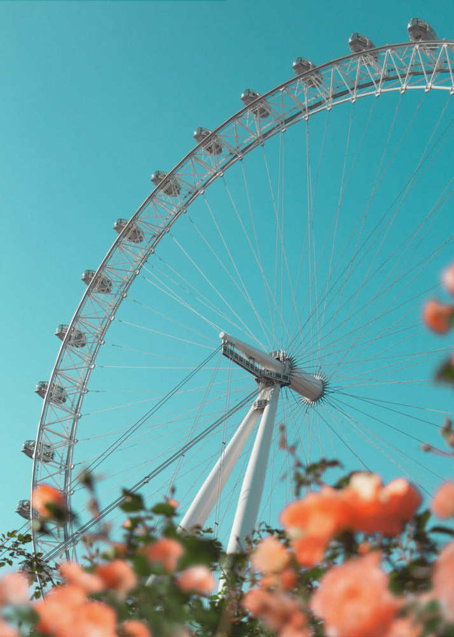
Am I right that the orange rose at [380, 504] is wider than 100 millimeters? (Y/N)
N
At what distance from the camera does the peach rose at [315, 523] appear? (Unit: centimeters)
The estimated depth of the peach rose at [315, 523] from the camera is 89.6 centimeters.
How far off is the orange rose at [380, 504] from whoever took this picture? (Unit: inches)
The camera is separated from the orange rose at [380, 504] by 36.4 inches.
